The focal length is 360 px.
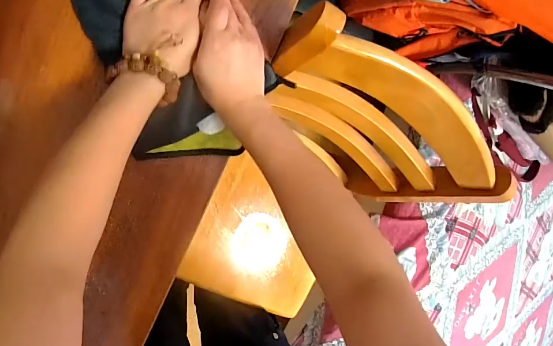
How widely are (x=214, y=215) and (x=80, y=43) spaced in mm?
499

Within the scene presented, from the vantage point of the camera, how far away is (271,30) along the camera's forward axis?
42.5 cm

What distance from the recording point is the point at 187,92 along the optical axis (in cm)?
39.6

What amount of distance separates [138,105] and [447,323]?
1086 mm

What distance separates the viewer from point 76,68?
356mm

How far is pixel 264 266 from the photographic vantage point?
2.705 feet

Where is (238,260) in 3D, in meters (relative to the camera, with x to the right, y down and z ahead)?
(-0.085, 0.202, 0.803)

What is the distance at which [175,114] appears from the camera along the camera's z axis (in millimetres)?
394

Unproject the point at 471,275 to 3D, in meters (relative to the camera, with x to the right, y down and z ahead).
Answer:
(0.631, 0.272, 0.965)

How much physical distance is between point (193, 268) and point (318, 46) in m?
0.58

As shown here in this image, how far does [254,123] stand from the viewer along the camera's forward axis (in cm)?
36.8

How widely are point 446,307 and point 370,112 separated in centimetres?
72.2

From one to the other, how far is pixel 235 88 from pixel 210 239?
47.9cm

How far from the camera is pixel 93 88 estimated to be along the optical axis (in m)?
0.36

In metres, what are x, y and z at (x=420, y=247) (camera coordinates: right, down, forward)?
(0.406, 0.182, 0.910)

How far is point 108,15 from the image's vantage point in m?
0.34

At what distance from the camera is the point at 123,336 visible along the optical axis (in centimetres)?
42.3
